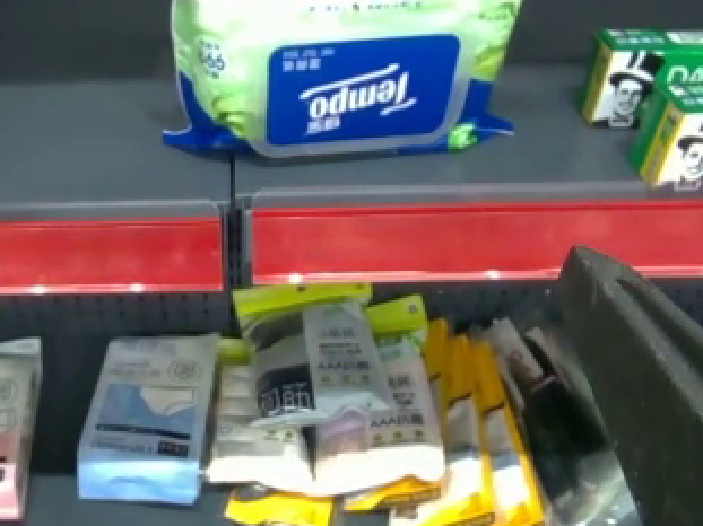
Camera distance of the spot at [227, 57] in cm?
about 36.0cm
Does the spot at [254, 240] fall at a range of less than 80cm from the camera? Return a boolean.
true
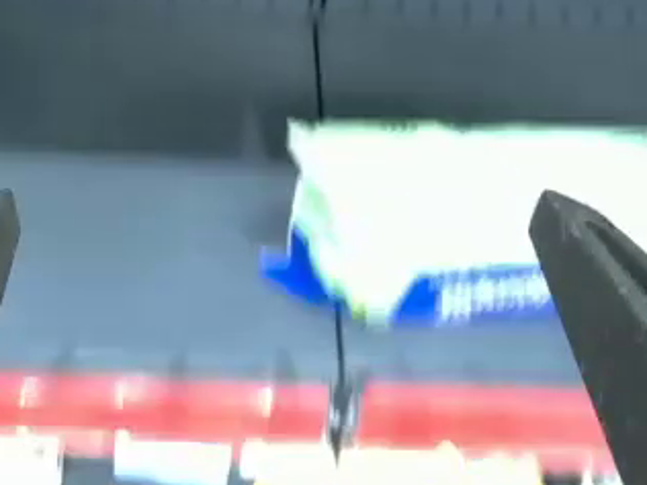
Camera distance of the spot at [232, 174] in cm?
about 40.5cm
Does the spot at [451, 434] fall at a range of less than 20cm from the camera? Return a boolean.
false
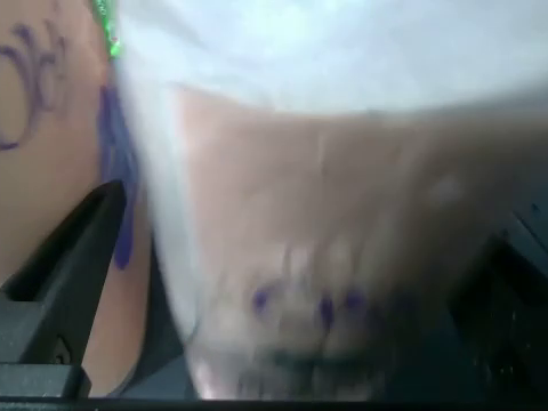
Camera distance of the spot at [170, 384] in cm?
about 18.0cm
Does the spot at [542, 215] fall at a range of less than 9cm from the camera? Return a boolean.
false
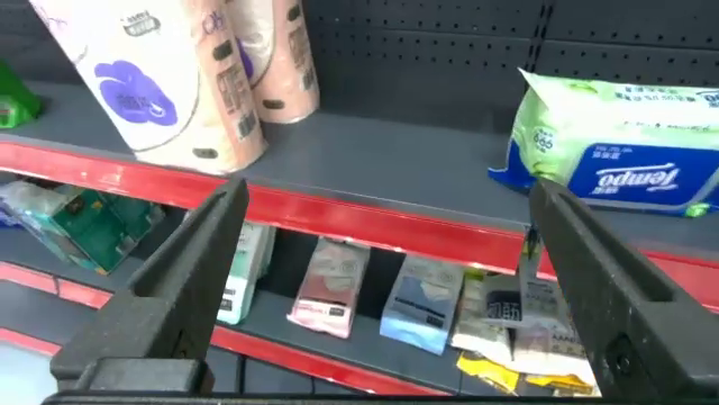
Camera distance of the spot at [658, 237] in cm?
about 29.2cm
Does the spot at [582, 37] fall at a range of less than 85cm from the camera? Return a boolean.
true
